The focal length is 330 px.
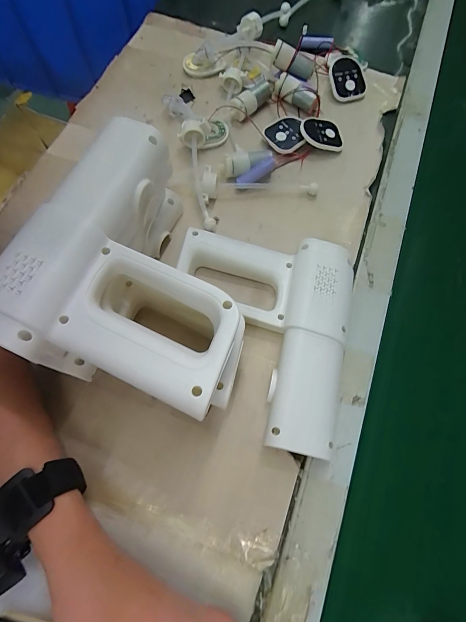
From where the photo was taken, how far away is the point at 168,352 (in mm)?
225

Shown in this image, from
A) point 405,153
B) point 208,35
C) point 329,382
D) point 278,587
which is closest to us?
point 278,587

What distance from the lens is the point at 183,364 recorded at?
22.4 cm

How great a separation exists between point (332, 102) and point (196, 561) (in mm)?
542

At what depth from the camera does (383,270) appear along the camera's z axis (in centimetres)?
35.3

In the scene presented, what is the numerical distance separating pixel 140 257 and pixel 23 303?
0.081m

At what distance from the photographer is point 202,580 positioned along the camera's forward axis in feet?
0.848

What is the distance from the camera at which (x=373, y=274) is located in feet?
1.170

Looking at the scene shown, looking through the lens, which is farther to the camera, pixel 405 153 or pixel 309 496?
pixel 405 153

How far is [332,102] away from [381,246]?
229 mm

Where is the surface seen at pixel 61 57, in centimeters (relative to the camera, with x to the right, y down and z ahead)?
(-35.7, -52.9, 69.0)

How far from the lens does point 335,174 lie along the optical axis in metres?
0.411

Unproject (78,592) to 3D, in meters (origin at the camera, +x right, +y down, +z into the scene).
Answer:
(-0.095, 0.173, 0.204)

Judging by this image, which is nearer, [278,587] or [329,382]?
[278,587]

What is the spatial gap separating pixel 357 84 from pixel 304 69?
0.075 m

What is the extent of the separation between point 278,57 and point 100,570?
1.815ft

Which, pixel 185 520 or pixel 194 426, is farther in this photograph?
pixel 194 426

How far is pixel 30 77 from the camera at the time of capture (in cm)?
77.4

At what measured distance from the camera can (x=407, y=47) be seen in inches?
19.54

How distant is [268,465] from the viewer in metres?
0.299

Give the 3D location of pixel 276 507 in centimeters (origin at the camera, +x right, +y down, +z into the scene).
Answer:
(3.7, 16.7, 28.1)

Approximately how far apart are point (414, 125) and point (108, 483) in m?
0.532

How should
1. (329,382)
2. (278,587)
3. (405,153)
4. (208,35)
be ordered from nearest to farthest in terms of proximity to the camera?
(278,587) < (329,382) < (405,153) < (208,35)
